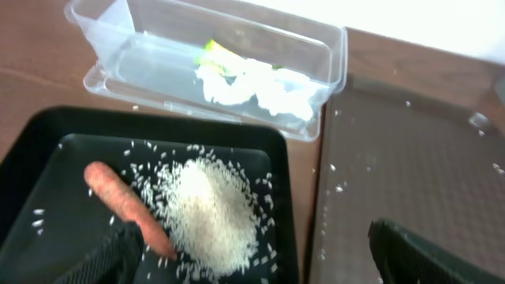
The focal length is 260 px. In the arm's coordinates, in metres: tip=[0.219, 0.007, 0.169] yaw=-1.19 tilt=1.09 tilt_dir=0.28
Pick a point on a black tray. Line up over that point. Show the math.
Black tray: at (43, 184)
Spot straight below the gripper: below the picture
Gap right in the picture ≈ -0.187 m
Gap up in the picture ≈ 0.089 m
Picture right, in the arm's axes = (cos(yaw), sin(yaw)) = (cos(-1.19), sin(-1.19)) = (0.372, -0.928)
Picture up, in the arm's axes = (-sin(yaw), cos(yaw)) = (0.928, 0.372)
Move = gap right × picture right + gap up × picture up = -0.187 × (0.372, -0.928) + 0.089 × (0.928, 0.372) = (0.013, 0.207) m
Target = tip + move = (0.219, 0.007) + (0.013, 0.207) = (0.232, 0.214) m
Length of the move = √(0.013² + 0.207²) = 0.207 m
Lined up to begin with (within 0.02 m)? 0.207 ≥ 0.02, so no
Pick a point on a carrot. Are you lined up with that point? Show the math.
Carrot: at (114, 192)
Spot straight below the gripper: below the picture
Gap right in the picture ≈ -0.105 m
Gap up in the picture ≈ 0.073 m
Picture right, in the arm's axes = (cos(yaw), sin(yaw)) = (cos(-1.19), sin(-1.19)) = (0.372, -0.928)
Picture up, in the arm's axes = (-sin(yaw), cos(yaw)) = (0.928, 0.372)
Move = gap right × picture right + gap up × picture up = -0.105 × (0.372, -0.928) + 0.073 × (0.928, 0.372) = (0.029, 0.125) m
Target = tip + move = (0.219, 0.007) + (0.029, 0.125) = (0.248, 0.132) m
Length of the move = √(0.029² + 0.125²) = 0.128 m
Lined up (within 0.02 m)? 0.128 ≥ 0.02, so no
